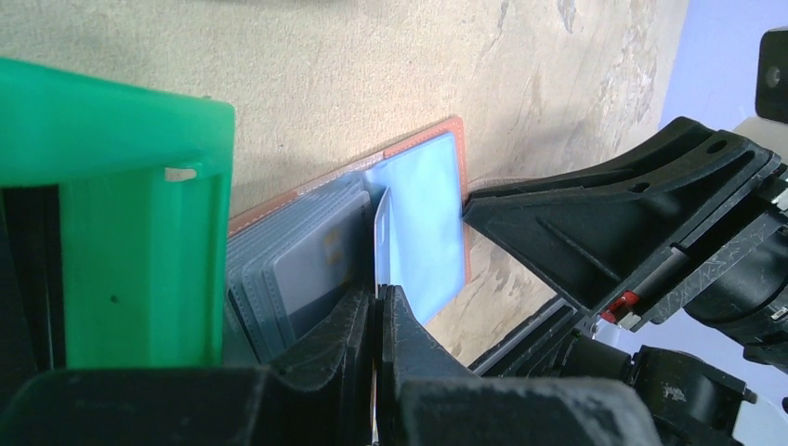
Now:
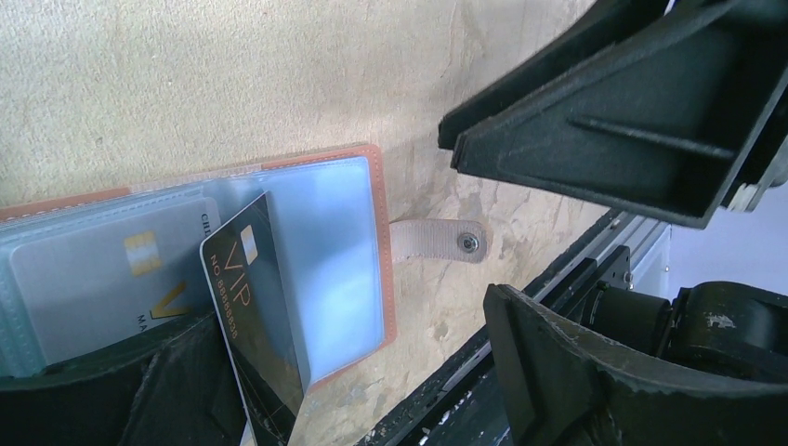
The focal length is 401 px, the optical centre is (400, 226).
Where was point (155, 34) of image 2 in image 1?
[338, 67]
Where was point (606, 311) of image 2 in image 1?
[576, 356]
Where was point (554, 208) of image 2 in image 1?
hidden
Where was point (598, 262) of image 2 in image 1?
[574, 311]
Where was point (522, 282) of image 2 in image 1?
[519, 319]
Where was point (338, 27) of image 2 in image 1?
[453, 81]
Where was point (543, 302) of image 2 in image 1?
[527, 339]
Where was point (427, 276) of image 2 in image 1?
[459, 301]
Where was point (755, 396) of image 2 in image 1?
on the gripper
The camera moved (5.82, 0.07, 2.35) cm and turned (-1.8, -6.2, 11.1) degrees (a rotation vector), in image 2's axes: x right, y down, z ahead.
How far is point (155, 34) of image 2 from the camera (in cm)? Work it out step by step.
Match in image 1: (338, 67)
Lens distortion: small
With the camera's turn undone = (338, 67) rotated by (1.8, 6.2, -11.1) degrees = (351, 66)
Shift in x = 351 - 155 = 196 px
Pixels from centre = 351 - 400 = -49 px
Depth = (focal length × move right - pixels from centre × move ahead) / shift = (401 × 5.82 - (-49) × 2.35) / 196 = (2333.82 - (-115.15)) / 196 = 2448.97 / 196 = 12.5 cm
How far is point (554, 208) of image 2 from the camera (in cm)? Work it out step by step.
Match in image 1: hidden, so can't triangulate
Depth ≈ 33.3 cm
